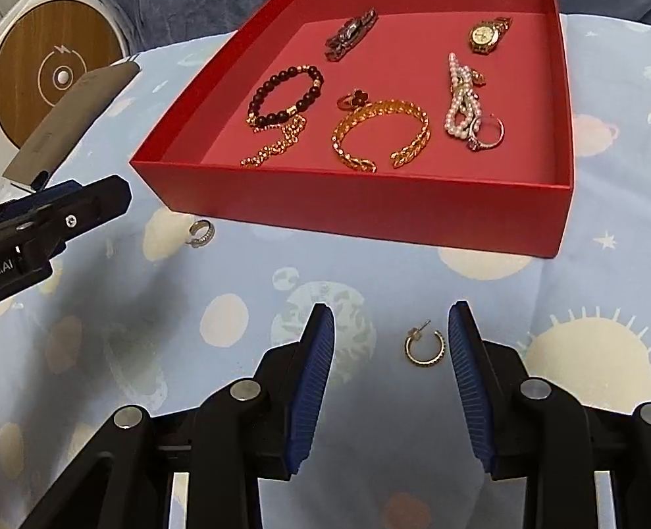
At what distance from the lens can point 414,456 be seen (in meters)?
0.144

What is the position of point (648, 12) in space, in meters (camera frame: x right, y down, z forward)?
(0.538, -0.416, 0.420)

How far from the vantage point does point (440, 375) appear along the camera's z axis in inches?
6.17

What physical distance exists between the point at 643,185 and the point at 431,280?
12.2 cm

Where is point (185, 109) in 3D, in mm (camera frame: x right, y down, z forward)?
(-101, -103, 256)

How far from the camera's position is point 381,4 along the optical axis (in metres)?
0.304

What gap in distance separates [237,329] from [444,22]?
0.281 m

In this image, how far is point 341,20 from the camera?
0.330 meters

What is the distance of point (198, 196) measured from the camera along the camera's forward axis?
0.227 meters

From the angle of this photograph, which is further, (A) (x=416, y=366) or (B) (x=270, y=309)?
(B) (x=270, y=309)

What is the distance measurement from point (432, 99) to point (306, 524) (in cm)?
24.6

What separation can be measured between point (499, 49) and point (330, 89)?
130 mm

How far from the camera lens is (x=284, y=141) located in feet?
0.848

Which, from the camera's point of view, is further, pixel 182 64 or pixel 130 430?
pixel 182 64

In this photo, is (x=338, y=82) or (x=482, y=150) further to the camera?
(x=338, y=82)

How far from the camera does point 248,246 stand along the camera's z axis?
0.226 m

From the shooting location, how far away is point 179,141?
258mm

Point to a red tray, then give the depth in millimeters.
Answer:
[364, 212], 179 millimeters
